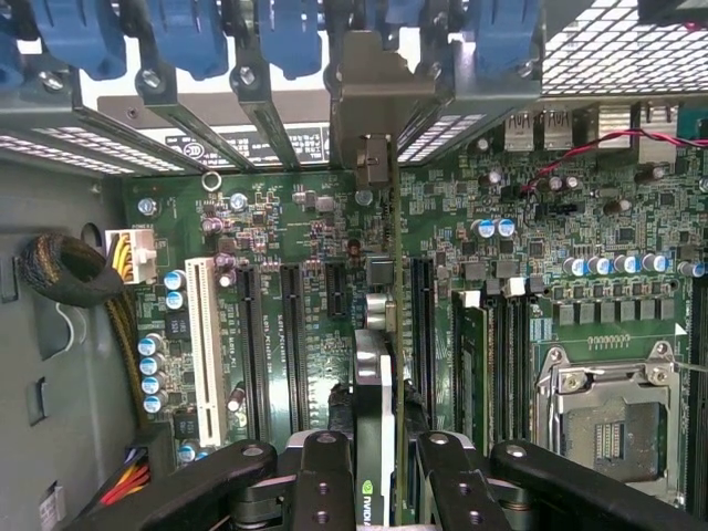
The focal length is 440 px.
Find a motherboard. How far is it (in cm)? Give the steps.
Position in the image: (549, 293)
Edge pixels: (139, 327), (691, 327)
Size in the image = 691 - 139 = 552 px
Actual size: about 27.4 cm
Depth = focal length * actual size / size in the image = 440 * 27.4 / 552 = 21.8 cm
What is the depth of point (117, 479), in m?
0.174
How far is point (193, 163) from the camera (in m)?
0.176
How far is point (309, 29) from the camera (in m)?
0.081
